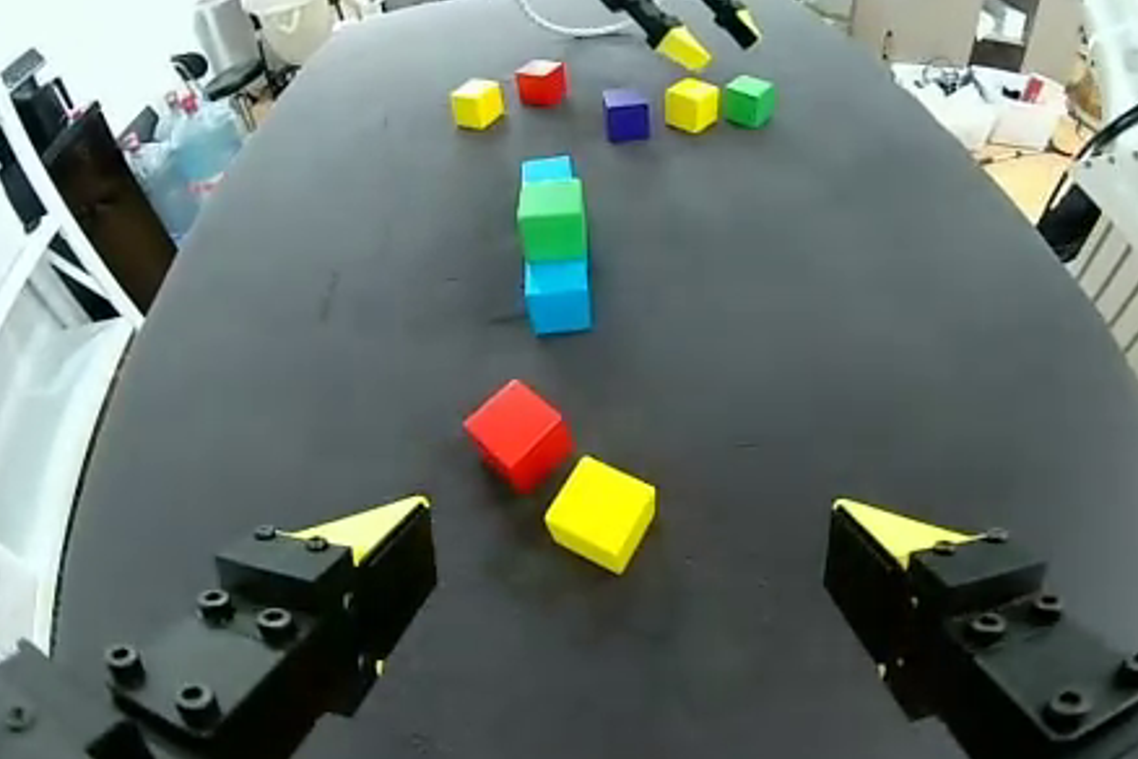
from the camera's view, the small green cube at column 749, row 100 is, relative to the blue cube at column 554, row 284, on the right.
Toward the yellow cube at column 598, row 515, the blue cube at column 554, row 284 must move in the image in this vertical direction: down.
Relative to the red cube at column 518, row 432, the small green cube at column 749, row 100 in camera depth is farther.
The horizontal direction the red cube at column 518, row 432 must move in the image to reach the small green cube at column 749, row 100 is right.
The depth of the small green cube at column 749, row 100 relative to the blue cube at column 554, row 284, from the camera's perspective: farther.
